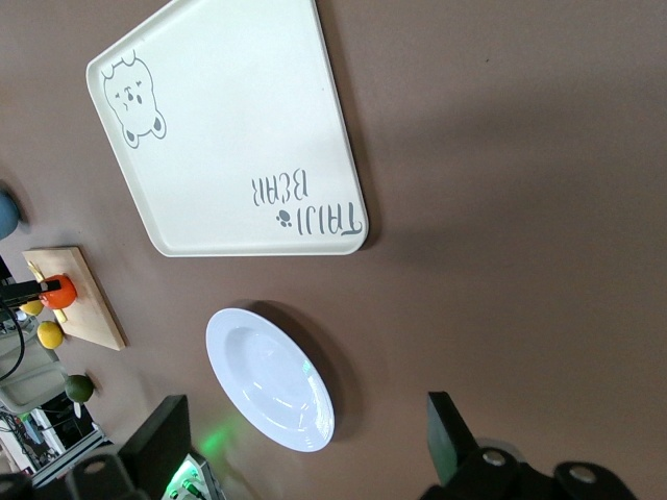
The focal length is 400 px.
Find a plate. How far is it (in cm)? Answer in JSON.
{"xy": [265, 374], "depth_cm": 56.3}
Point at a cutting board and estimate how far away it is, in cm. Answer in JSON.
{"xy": [91, 323], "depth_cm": 91.4}
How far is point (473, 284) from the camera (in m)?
0.333
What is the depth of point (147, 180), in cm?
54.9
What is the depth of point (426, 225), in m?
0.336
